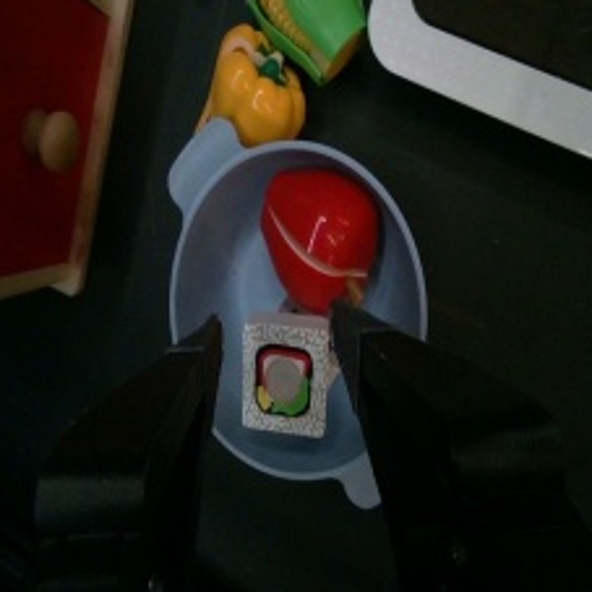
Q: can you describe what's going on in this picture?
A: a dark gripper is reaching over a blue-grey bowl with handles, which holds a shiny red toy and a small speckled block with a colourful picture on it. a yellow toy pepper and a toy corn cob lie just past the bowl on a dark surface. there's also a red panel with a wooden knob on the left and part of a white-edged object at the top right.
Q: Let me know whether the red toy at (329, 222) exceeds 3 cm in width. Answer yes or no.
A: yes
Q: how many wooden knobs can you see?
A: there's just one wooden knob.
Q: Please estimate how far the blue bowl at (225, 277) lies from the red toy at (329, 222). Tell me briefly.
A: 7.6 cm
